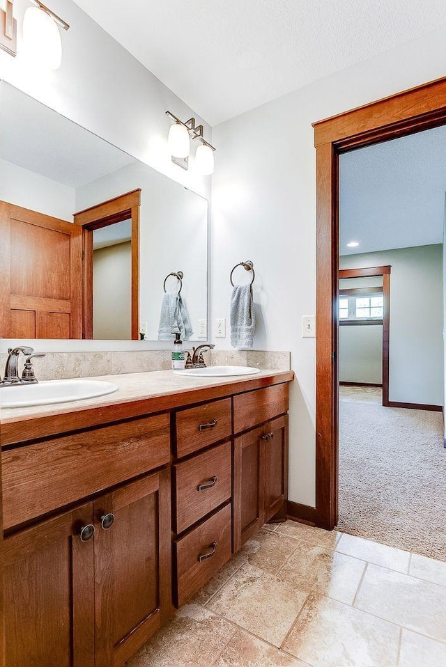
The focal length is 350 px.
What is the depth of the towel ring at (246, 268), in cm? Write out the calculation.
Endpoints: (250, 261), (250, 285)
Real span ≈ 14.9 cm
Span in the image = 285 - 261 = 24 px
Distance from the camera = focal length × real span / span in the image = 350 × 14.9 / 24 = 217.3 cm
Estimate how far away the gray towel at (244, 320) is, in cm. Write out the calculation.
Endpoints: (242, 285), (242, 350)
Real span ≈ 38.1 cm
Span in the image = 350 - 285 = 65 px
Distance from the camera = focal length × real span / span in the image = 350 × 38.1 / 65 = 205.2 cm
